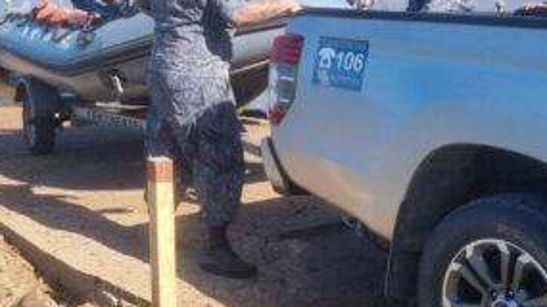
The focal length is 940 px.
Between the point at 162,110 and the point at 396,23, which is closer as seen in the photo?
the point at 396,23

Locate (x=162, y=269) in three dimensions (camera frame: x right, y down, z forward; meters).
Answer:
(-0.50, 0.52, 4.27)

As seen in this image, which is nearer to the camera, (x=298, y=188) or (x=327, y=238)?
(x=298, y=188)

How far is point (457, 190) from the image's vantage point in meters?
3.79

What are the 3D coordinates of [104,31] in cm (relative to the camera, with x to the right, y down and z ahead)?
(-136, -98, 752)

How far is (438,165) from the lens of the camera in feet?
12.1

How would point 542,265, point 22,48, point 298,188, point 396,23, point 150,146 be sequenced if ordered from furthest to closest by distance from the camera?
1. point 22,48
2. point 150,146
3. point 298,188
4. point 396,23
5. point 542,265

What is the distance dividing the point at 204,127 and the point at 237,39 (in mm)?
1863

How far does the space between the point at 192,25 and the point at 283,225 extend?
163cm

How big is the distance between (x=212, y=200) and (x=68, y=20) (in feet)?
12.7

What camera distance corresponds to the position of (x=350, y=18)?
4059 mm

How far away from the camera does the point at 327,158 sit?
13.6 ft

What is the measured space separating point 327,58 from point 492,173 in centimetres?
89

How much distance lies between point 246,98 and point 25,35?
8.03 ft

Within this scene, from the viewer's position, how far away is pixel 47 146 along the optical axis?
28.2ft

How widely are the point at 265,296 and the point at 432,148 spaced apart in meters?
1.65

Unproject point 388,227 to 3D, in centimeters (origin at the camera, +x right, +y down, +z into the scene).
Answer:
(48, 30, 388)

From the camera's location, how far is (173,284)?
435cm

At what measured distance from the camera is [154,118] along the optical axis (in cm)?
531

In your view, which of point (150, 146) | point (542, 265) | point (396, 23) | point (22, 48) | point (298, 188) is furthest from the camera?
point (22, 48)

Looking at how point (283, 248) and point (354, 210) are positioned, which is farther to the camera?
point (283, 248)

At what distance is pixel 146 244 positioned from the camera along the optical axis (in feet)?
18.8

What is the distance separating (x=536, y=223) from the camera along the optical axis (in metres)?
3.24
